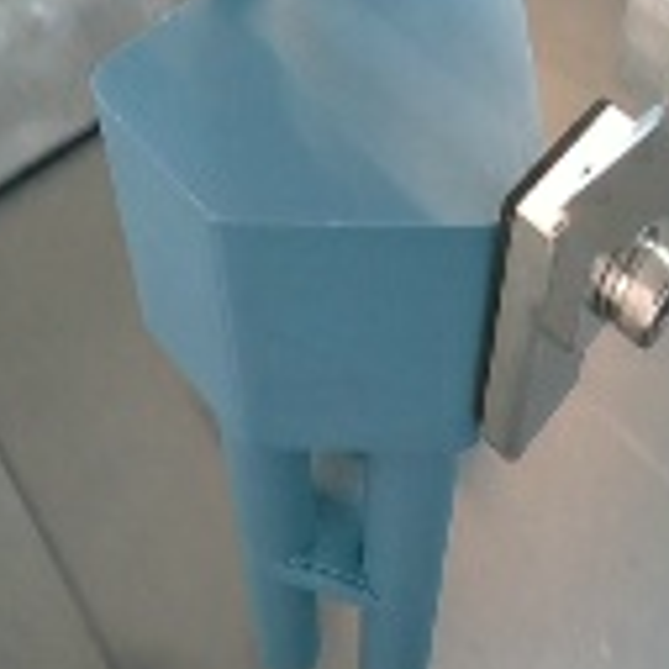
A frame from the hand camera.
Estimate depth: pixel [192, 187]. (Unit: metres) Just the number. 0.123
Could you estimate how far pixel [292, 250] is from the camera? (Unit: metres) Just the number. 0.121
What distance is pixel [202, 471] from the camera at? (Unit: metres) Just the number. 0.418
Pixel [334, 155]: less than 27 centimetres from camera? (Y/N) Y
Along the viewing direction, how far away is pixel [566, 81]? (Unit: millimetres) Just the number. 562
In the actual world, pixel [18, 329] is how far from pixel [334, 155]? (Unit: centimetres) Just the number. 40.2
